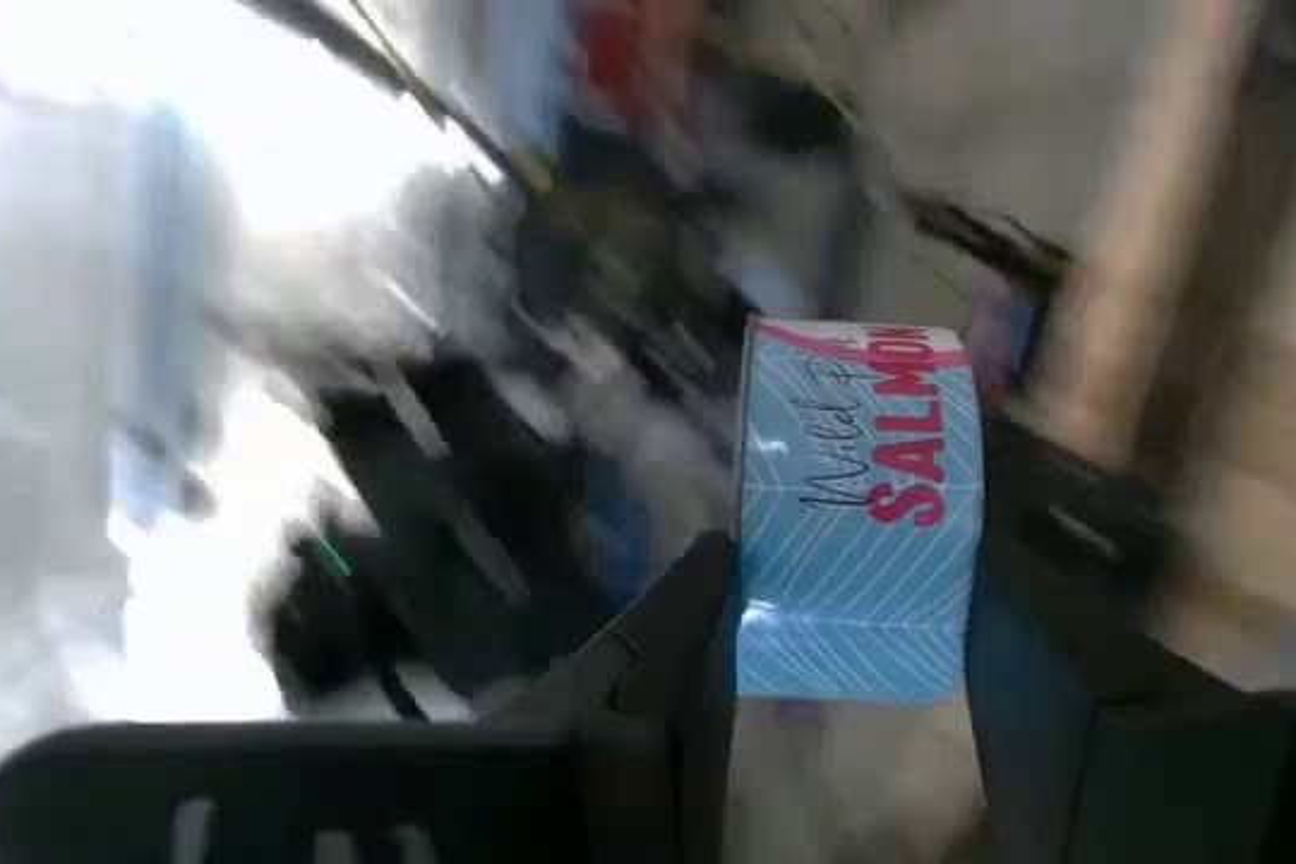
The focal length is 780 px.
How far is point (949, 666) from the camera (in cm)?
9.2
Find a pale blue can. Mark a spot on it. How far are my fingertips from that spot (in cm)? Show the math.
Where the fingertips would meet: pixel (825, 572), depth ≈ 10.9 cm
Pale blue can: pixel (860, 510), depth ≈ 10.4 cm
Ahead = object depth - fingertip depth = 10.4 - 10.9 = -0.5 cm
Right of the fingertips ≈ 0.4 cm
Down from the fingertips ≈ -0.9 cm
Distance = sqrt(ahead^2 + right^2 + down^2) = sqrt((-0.5)^2 + 0.4^2 + (-0.9)^2) = 1.1 cm
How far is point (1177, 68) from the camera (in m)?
0.559
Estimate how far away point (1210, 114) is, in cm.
51.6
